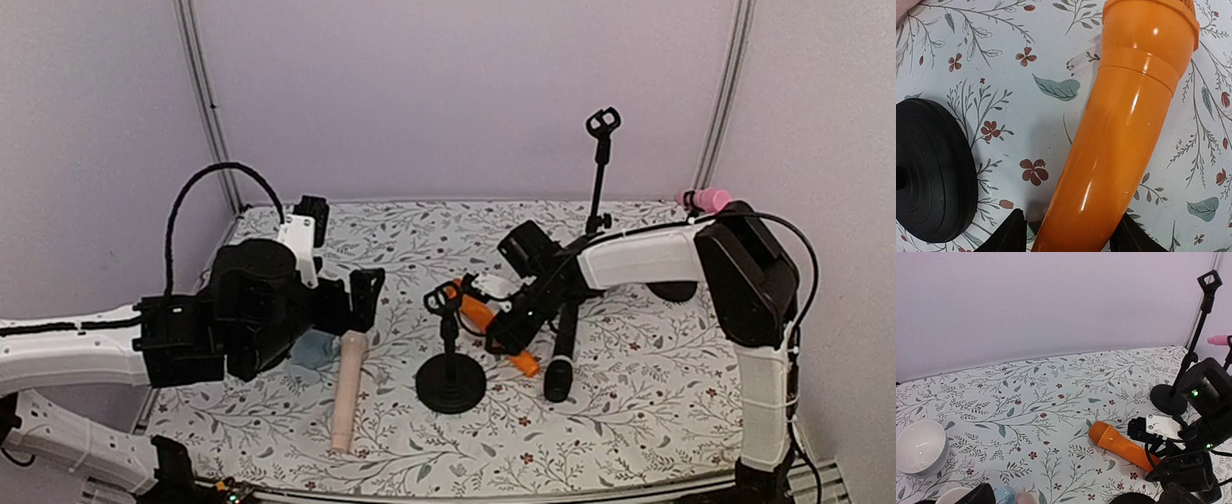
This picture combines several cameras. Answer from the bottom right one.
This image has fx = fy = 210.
[INFO] left/right shift for the white bowl near (920, 445): Left: 12 in.
[INFO] sideways alignment to the blue-and-white mug near (1003, 498): Left: 4 in.
[INFO] the blue-and-white mug near (1003, 498) ahead of fingertips along the tool axis: 3 in.
[INFO] the white bowl near (920, 445) forward separation from the jaw tips along the gripper's axis: 7 in.
